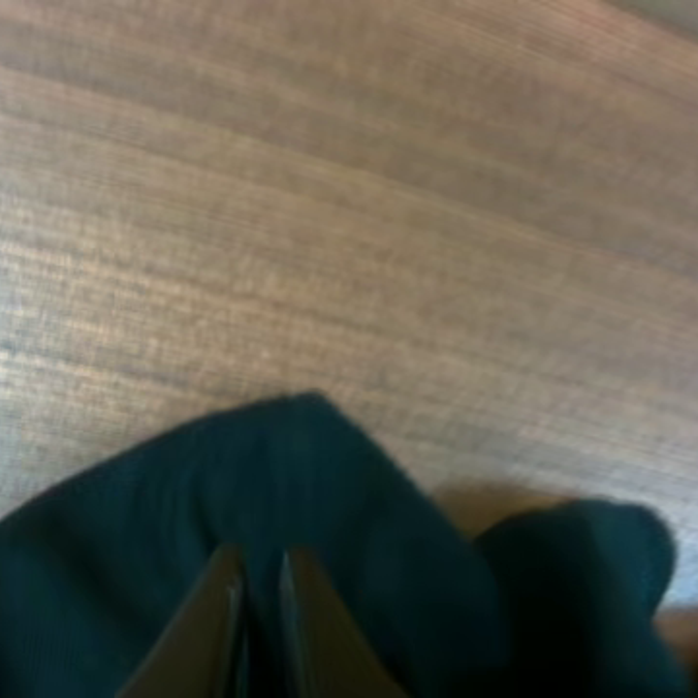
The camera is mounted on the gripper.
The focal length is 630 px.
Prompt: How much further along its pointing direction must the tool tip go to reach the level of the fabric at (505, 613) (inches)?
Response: Depth-wise, along the approach, the fabric at (505, 613) lies in front of the fingers by 1.5 inches.

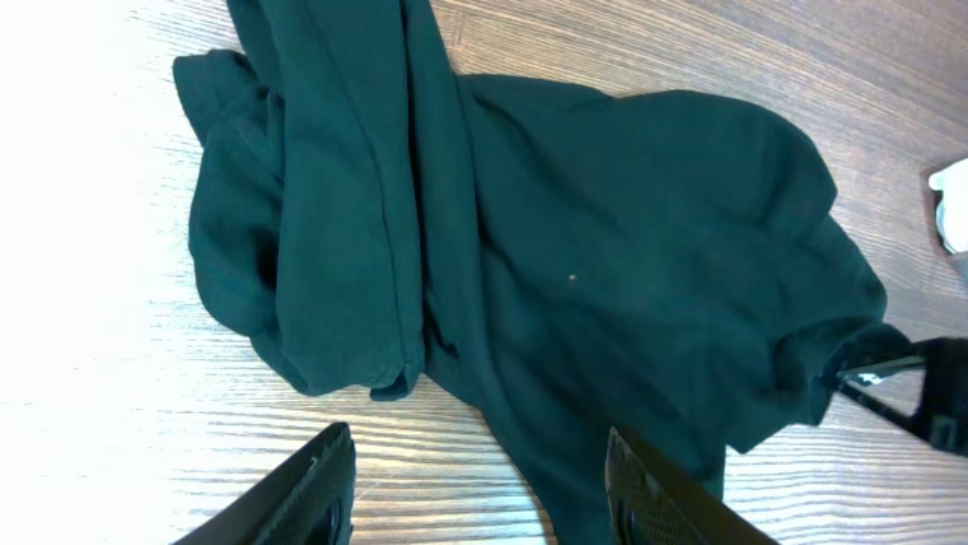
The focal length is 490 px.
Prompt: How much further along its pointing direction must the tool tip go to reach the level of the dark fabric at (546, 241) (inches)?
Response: Depth-wise, along the approach, the dark fabric at (546, 241) lies in front of the fingers by 6.5 inches.

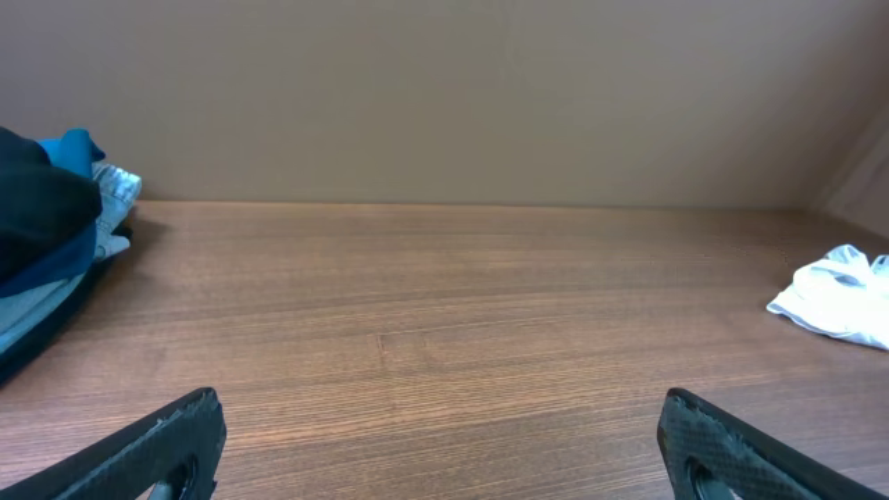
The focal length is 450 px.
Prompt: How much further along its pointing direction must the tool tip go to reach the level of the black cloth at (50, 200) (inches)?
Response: Depth-wise, along the approach, the black cloth at (50, 200) lies in front of the fingers by 9.3 inches.

